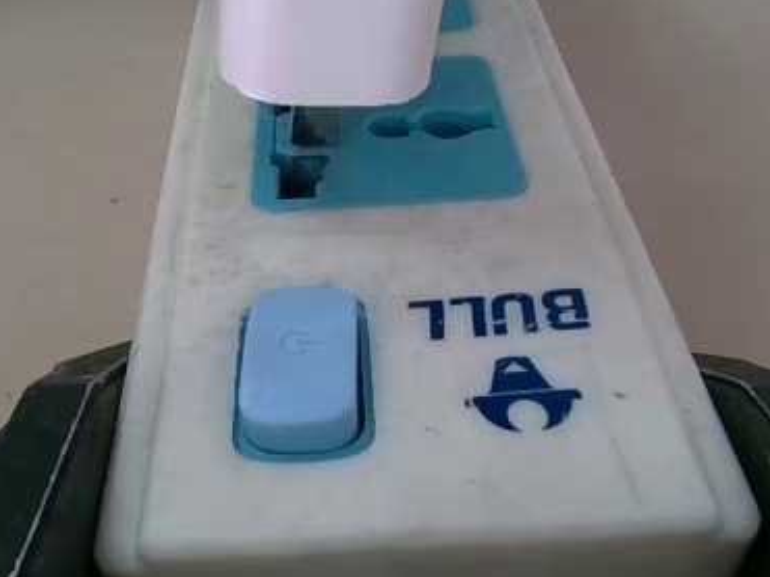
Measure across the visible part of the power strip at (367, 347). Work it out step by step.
Real size ≈ 5.8 cm
Endpoints: (113, 458), (636, 231)
Size in pixels = √((636 − 113)² + (458 − 231)²) = 570 px
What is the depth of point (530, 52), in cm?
11.7
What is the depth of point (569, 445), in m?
0.070
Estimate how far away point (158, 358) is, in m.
0.080
